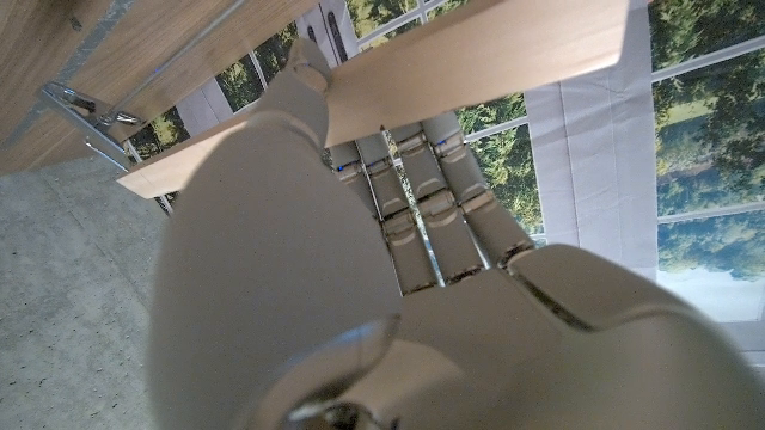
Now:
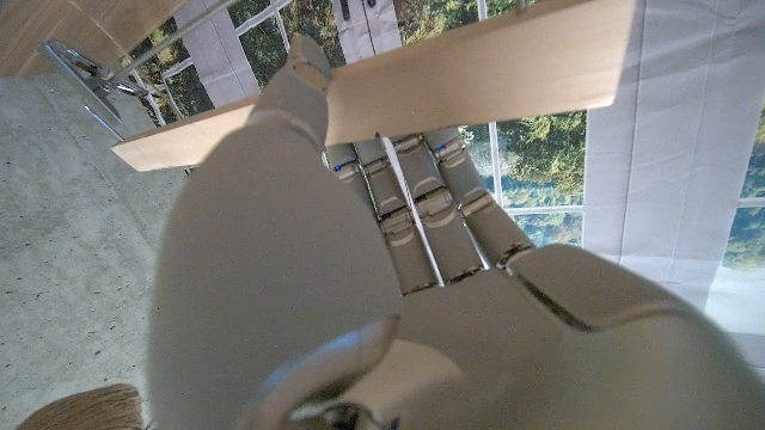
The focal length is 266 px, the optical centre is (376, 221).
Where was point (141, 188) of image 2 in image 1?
[141, 258]
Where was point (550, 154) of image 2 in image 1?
[511, 195]
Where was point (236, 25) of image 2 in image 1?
[234, 110]
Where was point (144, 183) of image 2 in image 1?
[143, 253]
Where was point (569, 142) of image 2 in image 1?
[524, 185]
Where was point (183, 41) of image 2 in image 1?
[183, 123]
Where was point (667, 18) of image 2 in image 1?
[577, 94]
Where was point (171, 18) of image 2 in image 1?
[173, 107]
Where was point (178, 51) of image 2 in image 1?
[179, 134]
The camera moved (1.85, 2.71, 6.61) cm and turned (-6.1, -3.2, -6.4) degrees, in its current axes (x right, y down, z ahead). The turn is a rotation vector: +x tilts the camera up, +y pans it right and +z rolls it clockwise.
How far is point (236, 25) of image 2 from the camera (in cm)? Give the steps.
Same point in image 1: (234, 110)
Lens distortion: small, but non-square pixels can throw off triangulation
Estimated depth: about 52.6 cm
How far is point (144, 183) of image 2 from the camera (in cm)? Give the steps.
Same point in image 1: (143, 253)
Lens distortion: small
Without the rotation = (143, 253) rotated by (6.1, 3.2, 6.4) degrees = (168, 200)
Disparity in x = 168 - 144 = 24 px
Pixels from centre = 168 - 376 = -208 px
Depth = (focal length * move right - pixels from centre * move ahead) / disparity = (266 * 1.85 - (-208) * 6.61) / 24 = (492.1 - (-1374.88)) / 24 = 1866.98 / 24 = 77.8 cm
